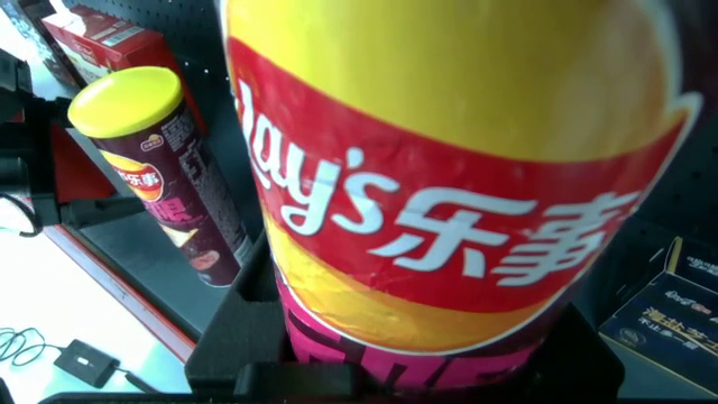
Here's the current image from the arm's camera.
the surface at 701,148 compared to the surface at 107,184, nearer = The surface at 701,148.
depth of the surface at 217,268 = 34.8 cm.
camera depth of the surface at 626,240 = 34.8 cm.
the surface at 201,77 z-depth = 63.7 cm.
the surface at 127,288 range from camera = 39.5 cm.
lens-to-surface at 103,239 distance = 44.4 cm.
dist the surface at 701,148 to the surface at 626,240 = 11.0 cm.
